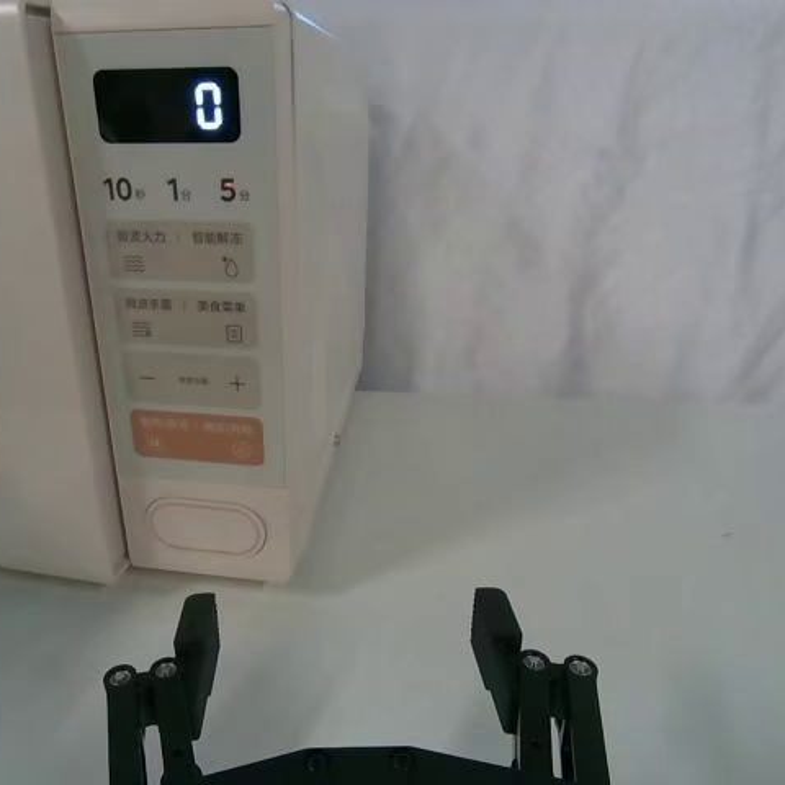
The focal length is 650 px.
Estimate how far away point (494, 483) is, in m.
0.410
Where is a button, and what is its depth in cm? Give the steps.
Location: (210, 527)
Endpoints: (148, 521), (266, 531)
Apparent size = sqrt((266 - 148)^2 + (531 - 521)^2) = 118 px
True size: about 5.6 cm
Distance from the camera = focal length * true size / apparent size = 650 * 5.6 / 118 = 30.8 cm
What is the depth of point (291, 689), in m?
0.265
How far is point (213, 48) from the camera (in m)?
0.214
